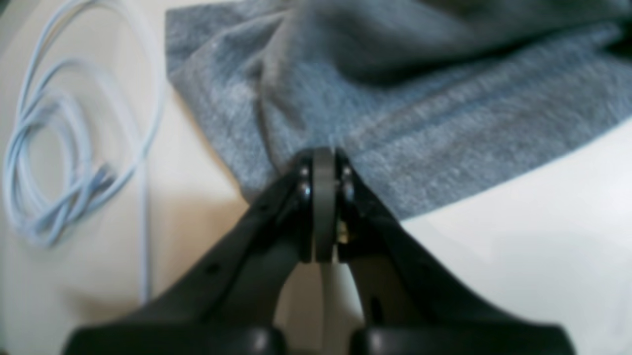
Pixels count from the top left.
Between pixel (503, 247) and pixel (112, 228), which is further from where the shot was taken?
pixel (112, 228)
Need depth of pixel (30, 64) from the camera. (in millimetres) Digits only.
179
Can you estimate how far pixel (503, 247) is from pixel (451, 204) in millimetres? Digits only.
23
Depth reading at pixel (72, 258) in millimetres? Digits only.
159
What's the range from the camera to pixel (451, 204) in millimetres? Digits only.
103
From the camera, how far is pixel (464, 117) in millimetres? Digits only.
106
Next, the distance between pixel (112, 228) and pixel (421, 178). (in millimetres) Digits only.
167
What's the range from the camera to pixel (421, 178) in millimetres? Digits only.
106
